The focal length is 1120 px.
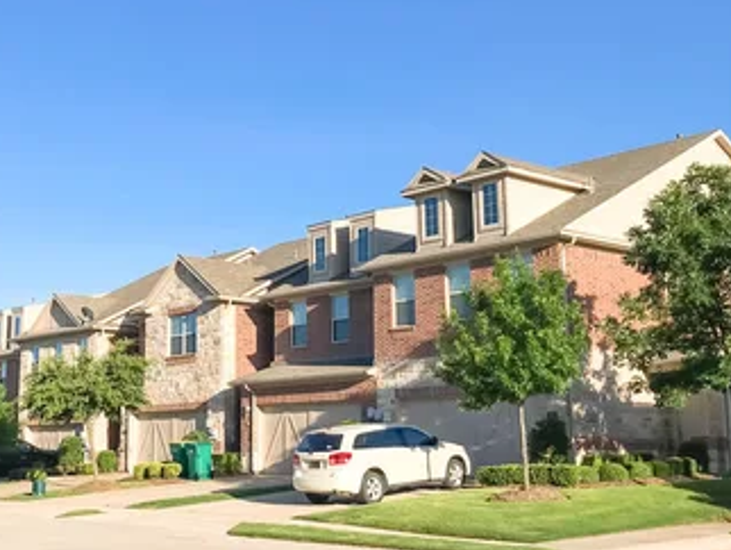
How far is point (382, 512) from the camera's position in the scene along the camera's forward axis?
2096 cm

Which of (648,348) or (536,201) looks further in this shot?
(536,201)

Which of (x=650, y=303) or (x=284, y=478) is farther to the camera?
(x=284, y=478)

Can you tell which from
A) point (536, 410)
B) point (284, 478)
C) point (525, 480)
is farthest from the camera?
point (284, 478)

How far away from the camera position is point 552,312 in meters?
24.2

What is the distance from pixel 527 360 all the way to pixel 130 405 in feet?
63.5

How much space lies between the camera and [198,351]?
40.4 m

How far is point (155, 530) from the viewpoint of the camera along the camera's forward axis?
72.9 ft

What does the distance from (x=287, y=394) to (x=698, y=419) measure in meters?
12.4

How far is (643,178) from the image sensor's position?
31325mm

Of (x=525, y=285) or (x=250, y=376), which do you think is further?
(x=250, y=376)

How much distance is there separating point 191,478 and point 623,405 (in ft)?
46.6

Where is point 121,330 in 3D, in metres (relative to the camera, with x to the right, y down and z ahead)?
(-10.02, 2.30, 45.46)

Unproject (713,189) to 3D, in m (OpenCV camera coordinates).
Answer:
(7.35, -1.82, 24.72)

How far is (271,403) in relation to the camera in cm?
3613

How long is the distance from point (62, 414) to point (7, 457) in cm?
741

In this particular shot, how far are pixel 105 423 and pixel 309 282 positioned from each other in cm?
1244

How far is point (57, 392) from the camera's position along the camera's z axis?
36986 millimetres

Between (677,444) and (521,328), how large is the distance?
802 centimetres

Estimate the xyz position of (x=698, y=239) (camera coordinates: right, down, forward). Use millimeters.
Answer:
(6724, -726, 23687)

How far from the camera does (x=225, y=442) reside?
38.8 meters

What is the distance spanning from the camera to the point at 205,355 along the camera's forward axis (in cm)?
4005

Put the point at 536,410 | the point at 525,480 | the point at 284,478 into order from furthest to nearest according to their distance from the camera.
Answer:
the point at 284,478, the point at 536,410, the point at 525,480
